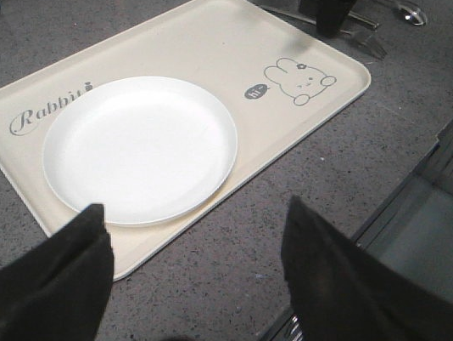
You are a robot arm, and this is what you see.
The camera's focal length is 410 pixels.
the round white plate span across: 18.0 cm
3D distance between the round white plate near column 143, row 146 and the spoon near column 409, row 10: 40.6 cm
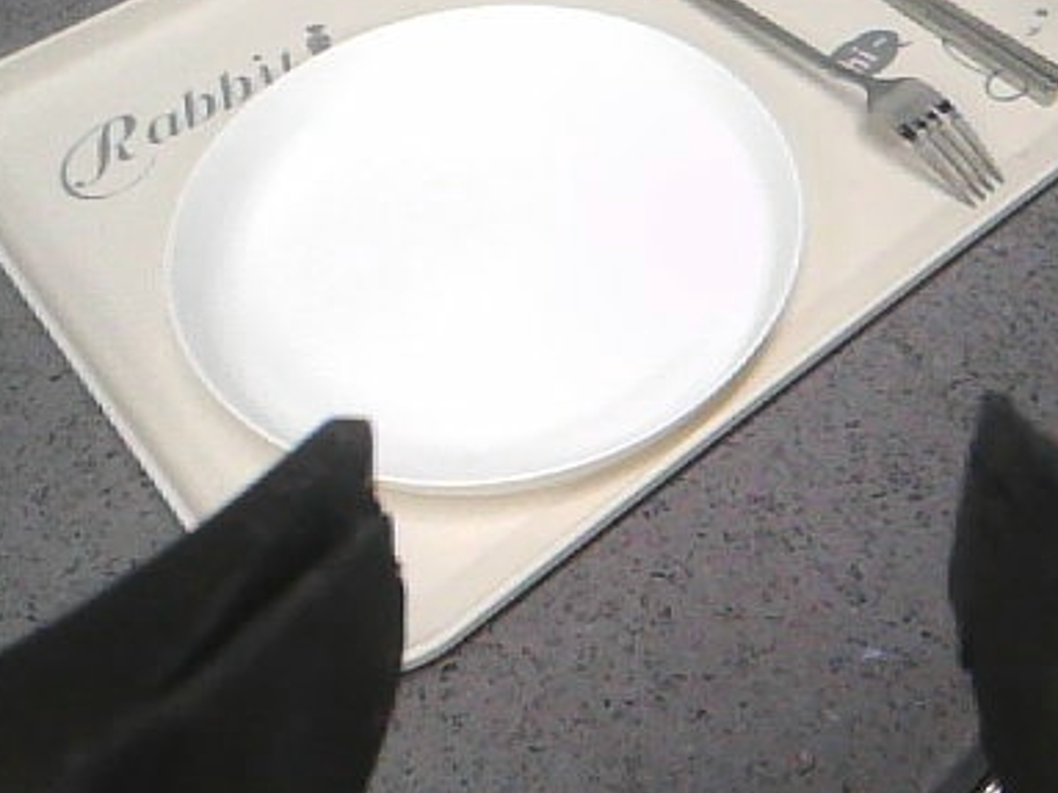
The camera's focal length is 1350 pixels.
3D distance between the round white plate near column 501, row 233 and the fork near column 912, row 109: 13.4 cm
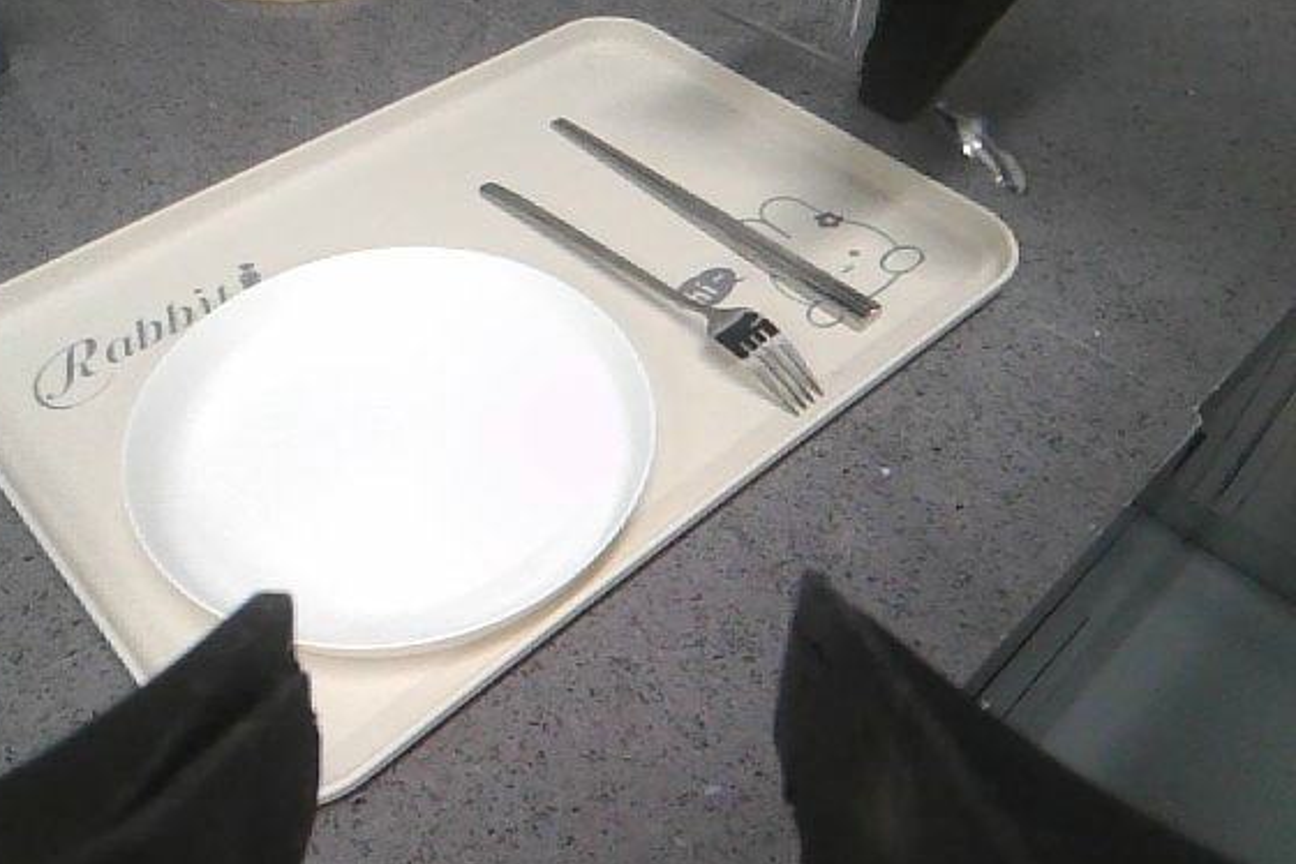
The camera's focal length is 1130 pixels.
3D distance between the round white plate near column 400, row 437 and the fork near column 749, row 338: 13.5 cm
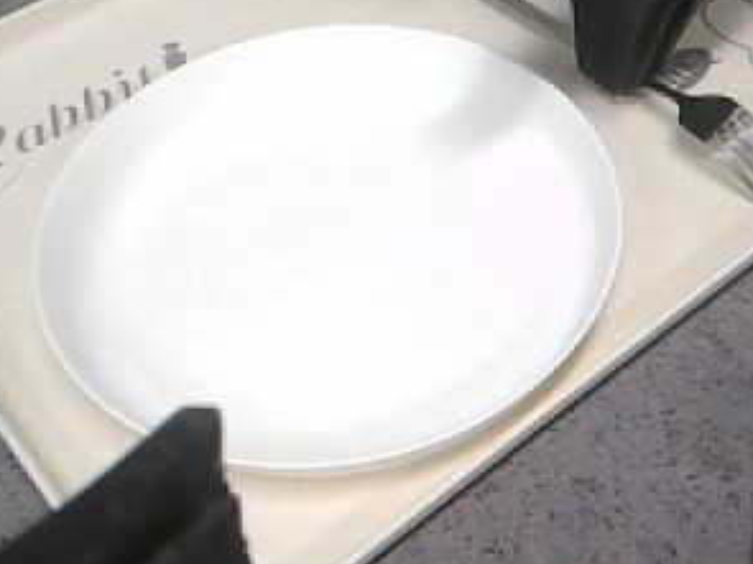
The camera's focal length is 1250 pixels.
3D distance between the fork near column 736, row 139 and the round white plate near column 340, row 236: 13.7 cm
